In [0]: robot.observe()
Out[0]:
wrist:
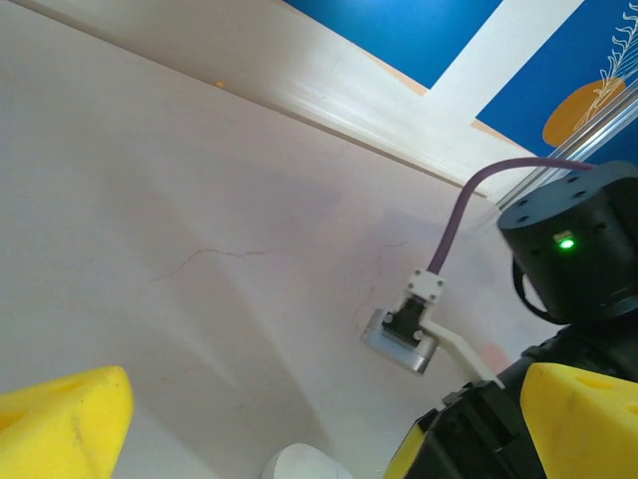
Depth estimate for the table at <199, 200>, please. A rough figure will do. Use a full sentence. The photo places the table at <199, 200> at a depth of 36cm.
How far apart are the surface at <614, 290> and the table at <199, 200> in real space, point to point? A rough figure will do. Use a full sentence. Going straight from the surface at <614, 290> to the table at <199, 200> covers 31cm.
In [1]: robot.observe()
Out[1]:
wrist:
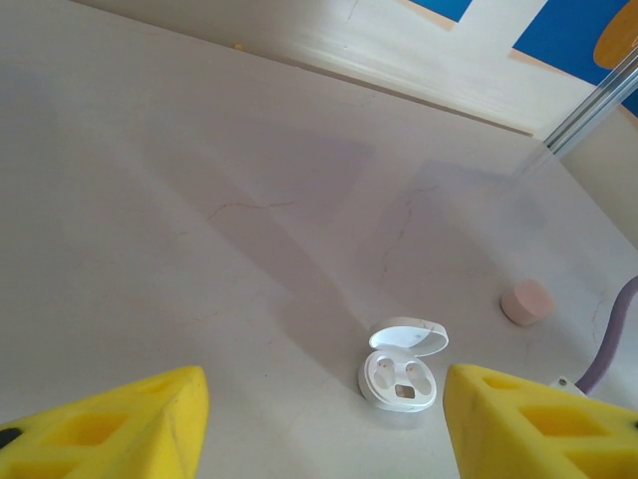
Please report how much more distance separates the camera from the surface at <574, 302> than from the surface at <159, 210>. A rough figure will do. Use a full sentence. The depth of the surface at <574, 302> exceeds that of the surface at <159, 210> by 16cm.
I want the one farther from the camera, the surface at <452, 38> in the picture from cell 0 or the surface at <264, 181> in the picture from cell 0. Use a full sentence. Between the surface at <264, 181> in the picture from cell 0 and the surface at <452, 38> in the picture from cell 0, the one that lies farther from the camera is the surface at <452, 38> in the picture from cell 0.
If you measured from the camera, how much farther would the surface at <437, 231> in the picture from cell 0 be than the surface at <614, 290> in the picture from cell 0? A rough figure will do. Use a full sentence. The distance from the camera to the surface at <437, 231> in the picture from cell 0 exceeds that to the surface at <614, 290> in the picture from cell 0 by 43cm.
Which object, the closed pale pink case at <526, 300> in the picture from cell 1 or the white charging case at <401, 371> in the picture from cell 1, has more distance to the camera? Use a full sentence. Out of the closed pale pink case at <526, 300> in the picture from cell 1 and the white charging case at <401, 371> in the picture from cell 1, the one further from the camera is the closed pale pink case.
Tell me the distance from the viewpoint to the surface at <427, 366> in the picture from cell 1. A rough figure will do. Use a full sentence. Measured from the camera, the surface at <427, 366> in the picture from cell 1 is 29cm away.
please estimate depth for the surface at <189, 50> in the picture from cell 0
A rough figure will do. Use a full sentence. The distance from the camera to the surface at <189, 50> in the picture from cell 0 comes out to 51cm.
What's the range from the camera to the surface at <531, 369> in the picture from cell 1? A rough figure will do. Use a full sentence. The distance between the lens and the surface at <531, 369> in the picture from cell 1 is 36cm.
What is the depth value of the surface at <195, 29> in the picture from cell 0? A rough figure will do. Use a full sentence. Judging by eye, the surface at <195, 29> in the picture from cell 0 is 49cm from the camera.
